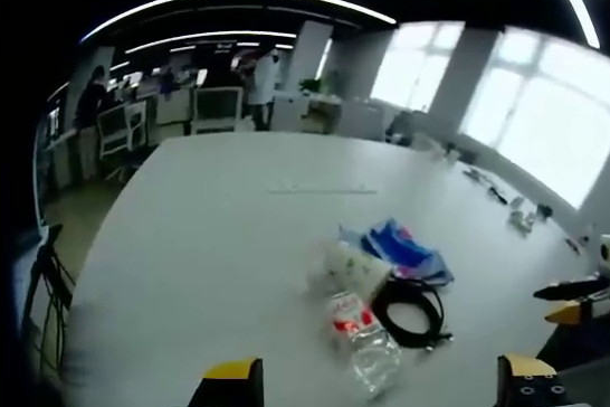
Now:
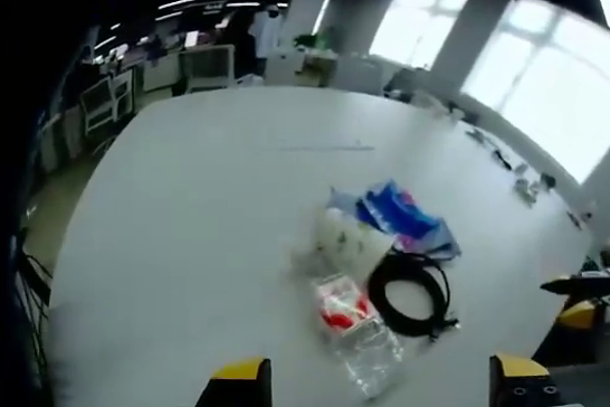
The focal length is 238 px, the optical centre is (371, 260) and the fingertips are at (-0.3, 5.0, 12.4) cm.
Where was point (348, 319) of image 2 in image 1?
[356, 326]
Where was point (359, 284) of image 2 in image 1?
[364, 301]
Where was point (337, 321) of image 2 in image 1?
[347, 327]
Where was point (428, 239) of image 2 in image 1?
[424, 267]
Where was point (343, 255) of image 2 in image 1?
[351, 277]
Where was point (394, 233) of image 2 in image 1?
[394, 263]
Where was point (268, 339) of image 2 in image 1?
[277, 348]
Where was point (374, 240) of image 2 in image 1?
[377, 266]
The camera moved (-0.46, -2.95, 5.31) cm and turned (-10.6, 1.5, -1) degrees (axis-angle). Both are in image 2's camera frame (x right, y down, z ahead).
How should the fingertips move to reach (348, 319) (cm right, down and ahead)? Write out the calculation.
Same point in image 1: (356, 326)
Lens distortion: small
Without the rotation = (356, 326) rotated by (10.6, -1.5, 1) degrees = (350, 280)
Parallax in y = 280 − 319 = -39 px
Pixels from centre = 280 − 260 = 20 px
Depth = (focal length × move down − pixels from centre × move ahead) ÷ parallax = (238 × (-2.95) − 20 × 5.31) ÷ (-39) = (-702.1 − 106.2) ÷ (-39) = -808.3 ÷ (-39) = 20.7 cm
Right of the camera ≈ -2.1 cm
Down from the camera ≈ 5.3 cm
From the fingertips = (right, down, depth) − fingertips = (-2.1, 5.3, 20.7) − (-0.3, 5.0, 12.4) = (-1.8, 0.3, 8.3) cm
Between the fingers? no
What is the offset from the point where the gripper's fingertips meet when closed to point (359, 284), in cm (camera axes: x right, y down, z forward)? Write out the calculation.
Same point in image 1: (364, 301)
Lens distortion: small
Without the rotation = (364, 301) rotated by (10.6, -1.5, 1) degrees = (358, 256)
Parallax in y = 256 − 284 = -28 px
Pixels from centre = 256 − 260 = -4 px
Depth = (focal length × move down − pixels from centre × move ahead) ÷ parallax = (238 × (-2.95) − (-4) × 5.31) ÷ (-28) = (-702.1 − (-21.24)) ÷ (-28) = -680.86 ÷ (-28) = 24.3 cm
Right of the camera = (x − centre x) × depth ÷ focal length = (359 − 371) × 24.3 ÷ 238 = -1.2 cm
Down from the camera = (y − centre y) × depth ÷ focal length = (284 − 260) × 24.3 ÷ 238 = 2.5 cm
From the fingertips = (right, down, depth) − fingertips = (-1.2, 2.5, 24.3) − (-0.3, 5.0, 12.4) = (-0.9, -2.5, 11.9) cm
Between the fingers? no
